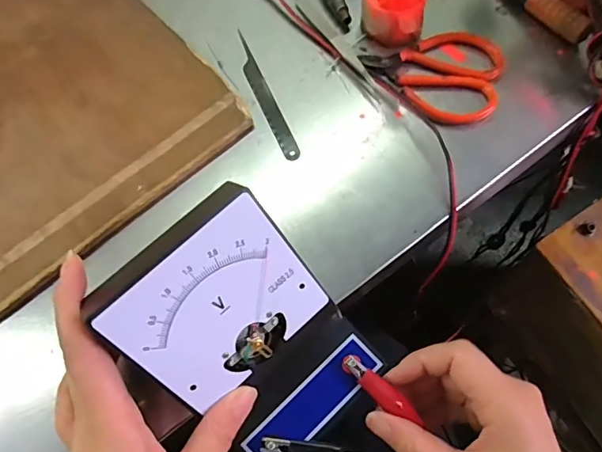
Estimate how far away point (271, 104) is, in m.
0.350
